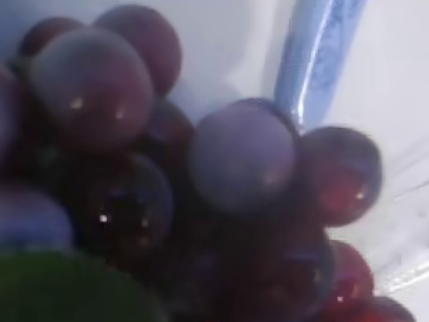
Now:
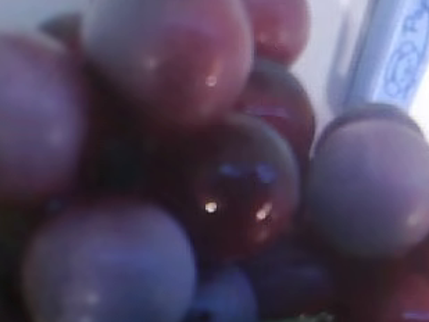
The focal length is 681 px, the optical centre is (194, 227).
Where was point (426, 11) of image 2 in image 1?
[338, 22]
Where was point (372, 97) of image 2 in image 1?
[300, 93]
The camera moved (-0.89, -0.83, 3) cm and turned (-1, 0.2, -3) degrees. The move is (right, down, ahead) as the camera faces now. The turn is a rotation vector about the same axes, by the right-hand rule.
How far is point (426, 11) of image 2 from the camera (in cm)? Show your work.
Same point in image 1: (338, 22)
Lens distortion: small
Corrected for the turn = (338, 22) rotated by (1, -0.2, 3) degrees = (347, 17)
Parallax in x = 347 − 426 = -79 px
Pixels from centre = 347 − 194 = 153 px
Depth = (focal length × move right − pixels from centre × move ahead) ÷ parallax = (681 × (-0.89) − 153 × 3) ÷ (-79) = (-606.09 − 459) ÷ (-79) = -1065.09 ÷ (-79) = 13.5 cm
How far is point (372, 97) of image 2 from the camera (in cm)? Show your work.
Same point in image 1: (300, 93)
Lens distortion: small
Corrected for the turn = (300, 93) rotated by (1, -0.2, 3) degrees = (305, 86)
Parallax in x = 305 − 372 = -67 px
Pixels from centre = 305 − 194 = 111 px
Depth = (focal length × move right − pixels from centre × move ahead) ÷ parallax = (681 × (-0.89) − 111 × 3) ÷ (-67) = (-606.09 − 333) ÷ (-67) = -939.09 ÷ (-67) = 14.0 cm
